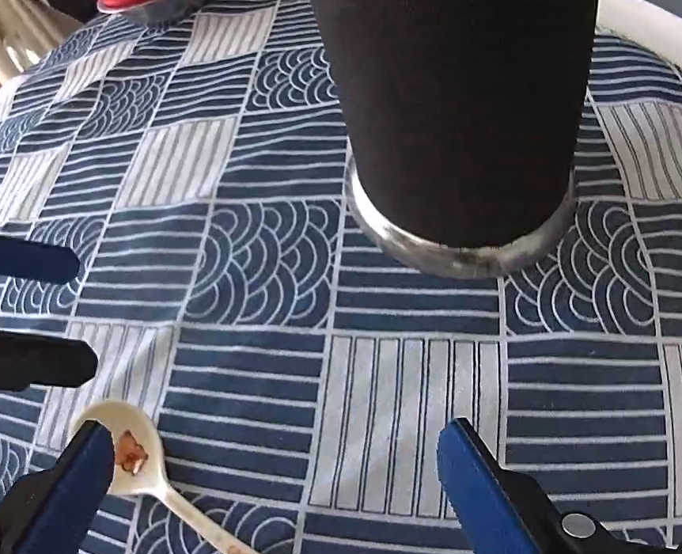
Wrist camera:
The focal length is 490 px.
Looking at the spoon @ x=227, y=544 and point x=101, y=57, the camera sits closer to the spoon @ x=227, y=544.
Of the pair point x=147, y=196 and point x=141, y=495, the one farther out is point x=147, y=196.
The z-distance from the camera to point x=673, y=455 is fifteen centimetres.
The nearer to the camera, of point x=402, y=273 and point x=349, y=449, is point x=349, y=449.
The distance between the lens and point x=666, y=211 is twenty-one centimetres.
